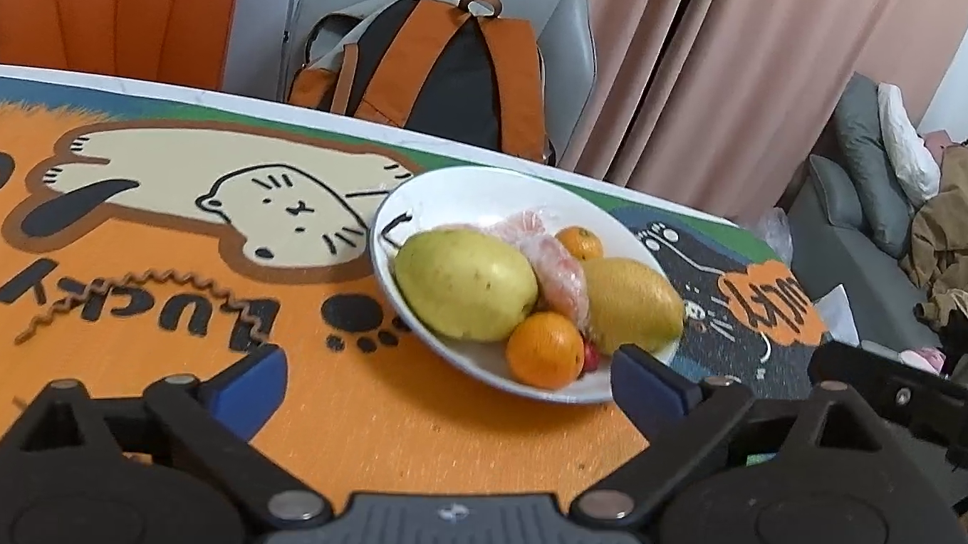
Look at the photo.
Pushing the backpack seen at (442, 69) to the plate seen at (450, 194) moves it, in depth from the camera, closer
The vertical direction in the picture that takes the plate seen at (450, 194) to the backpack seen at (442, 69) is up.
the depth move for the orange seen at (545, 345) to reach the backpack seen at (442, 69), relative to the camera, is farther
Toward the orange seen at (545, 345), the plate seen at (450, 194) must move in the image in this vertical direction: down.
